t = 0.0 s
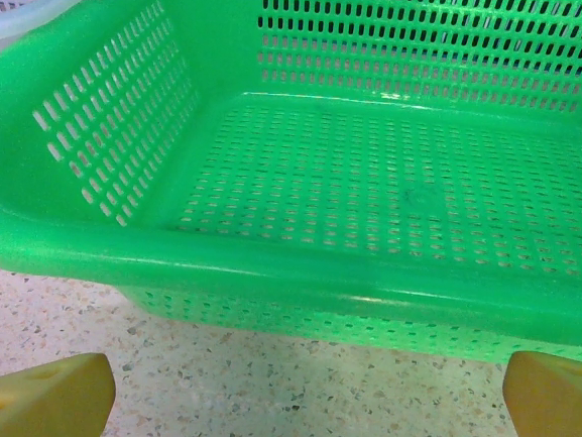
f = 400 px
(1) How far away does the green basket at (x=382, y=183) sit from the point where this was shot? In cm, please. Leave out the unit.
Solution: 24.6
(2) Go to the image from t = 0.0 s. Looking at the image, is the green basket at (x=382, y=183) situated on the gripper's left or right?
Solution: right
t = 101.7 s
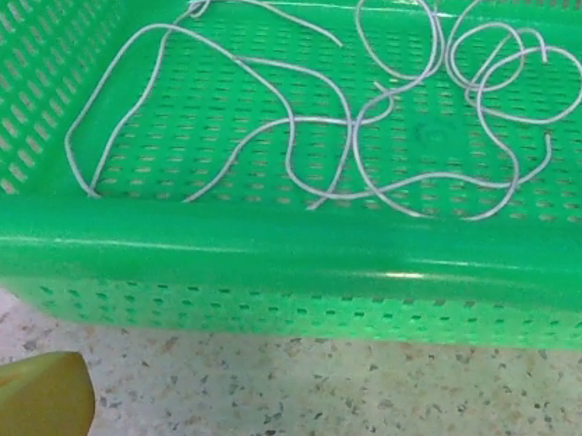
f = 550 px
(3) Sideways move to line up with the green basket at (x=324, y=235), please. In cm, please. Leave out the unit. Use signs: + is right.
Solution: -0.6
